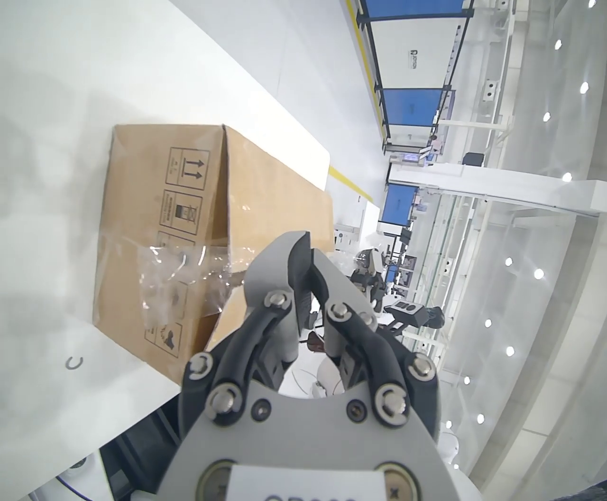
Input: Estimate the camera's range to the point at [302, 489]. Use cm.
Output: roughly 4.3 centimetres
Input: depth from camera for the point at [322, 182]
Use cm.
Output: roughly 83.3 centimetres
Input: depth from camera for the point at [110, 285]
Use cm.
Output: roughly 24.1 centimetres
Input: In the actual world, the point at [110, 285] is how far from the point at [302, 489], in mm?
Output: roughly 296 millimetres
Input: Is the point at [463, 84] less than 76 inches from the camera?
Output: no
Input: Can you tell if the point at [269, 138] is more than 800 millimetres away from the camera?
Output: no
